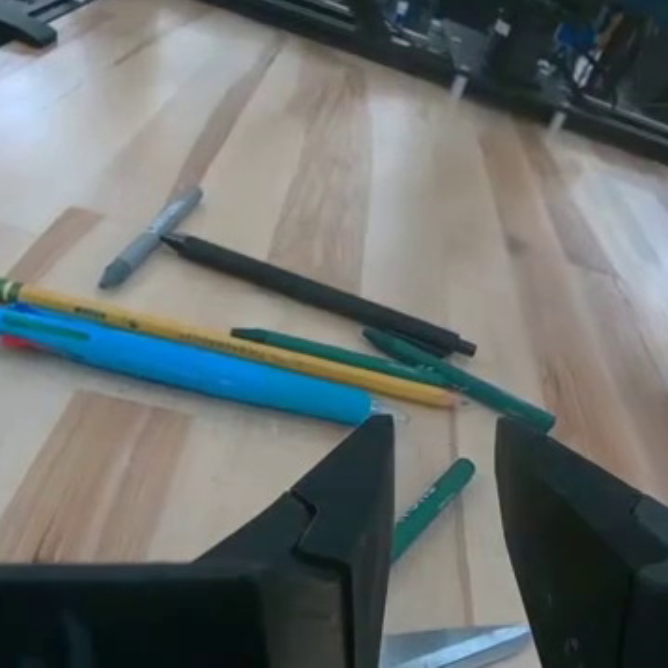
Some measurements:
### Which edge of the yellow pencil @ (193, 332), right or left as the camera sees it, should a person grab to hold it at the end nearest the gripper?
right

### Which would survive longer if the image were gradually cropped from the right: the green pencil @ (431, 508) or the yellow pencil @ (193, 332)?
the yellow pencil

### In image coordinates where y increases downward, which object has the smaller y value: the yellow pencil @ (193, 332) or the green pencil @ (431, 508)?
the yellow pencil

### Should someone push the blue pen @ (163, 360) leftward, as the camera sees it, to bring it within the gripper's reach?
no

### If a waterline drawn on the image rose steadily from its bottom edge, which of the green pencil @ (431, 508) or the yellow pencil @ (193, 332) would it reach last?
the yellow pencil

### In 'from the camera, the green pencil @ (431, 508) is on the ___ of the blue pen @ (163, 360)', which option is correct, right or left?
right

